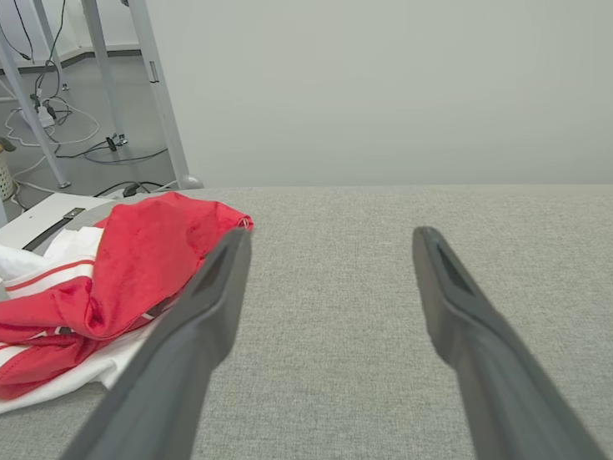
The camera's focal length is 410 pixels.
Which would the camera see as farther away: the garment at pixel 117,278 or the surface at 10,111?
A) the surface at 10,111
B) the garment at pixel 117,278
A
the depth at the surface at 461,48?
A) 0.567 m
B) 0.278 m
A
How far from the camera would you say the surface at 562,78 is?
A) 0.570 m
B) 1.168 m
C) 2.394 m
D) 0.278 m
A
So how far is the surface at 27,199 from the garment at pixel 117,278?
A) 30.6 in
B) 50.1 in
B
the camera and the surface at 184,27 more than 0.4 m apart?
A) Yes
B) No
A
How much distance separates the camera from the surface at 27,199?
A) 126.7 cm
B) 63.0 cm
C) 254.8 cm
A
